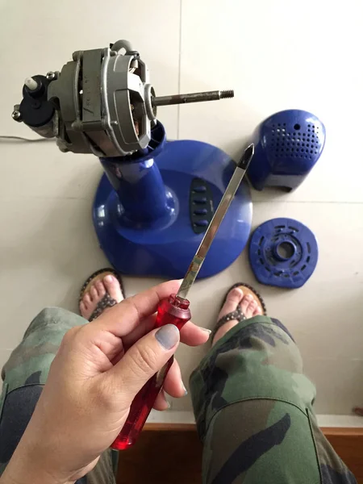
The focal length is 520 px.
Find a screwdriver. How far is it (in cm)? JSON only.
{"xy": [179, 312], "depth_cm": 30.5}
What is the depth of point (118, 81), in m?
0.317
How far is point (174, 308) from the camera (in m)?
0.306
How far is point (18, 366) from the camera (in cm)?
40.2
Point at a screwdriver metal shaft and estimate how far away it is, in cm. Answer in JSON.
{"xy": [215, 222], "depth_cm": 30.2}
